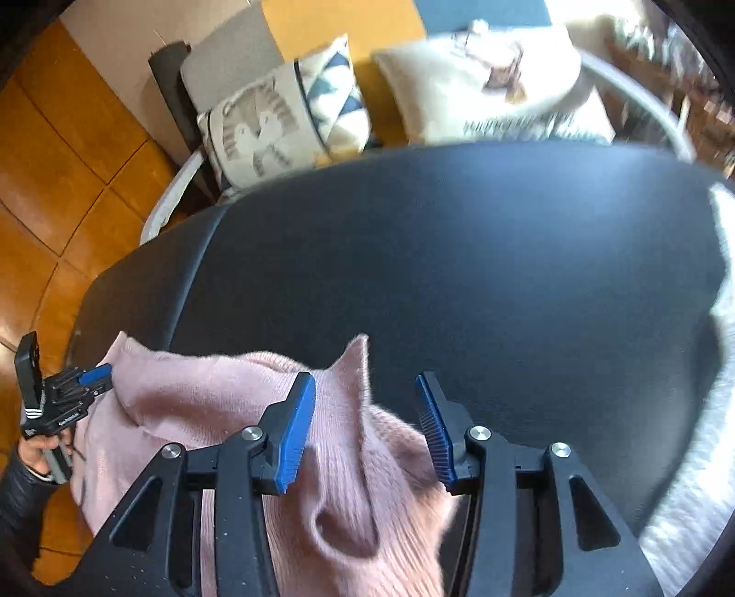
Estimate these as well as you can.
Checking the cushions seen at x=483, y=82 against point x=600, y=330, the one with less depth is point x=600, y=330.
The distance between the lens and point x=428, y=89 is 17 in.
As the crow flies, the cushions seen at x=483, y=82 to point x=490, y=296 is 21 in.
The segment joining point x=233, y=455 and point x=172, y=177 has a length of 61 in.
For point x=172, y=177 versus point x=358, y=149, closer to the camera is point x=358, y=149.
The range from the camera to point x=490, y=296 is 7 in.
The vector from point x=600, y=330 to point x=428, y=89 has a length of 22 in.
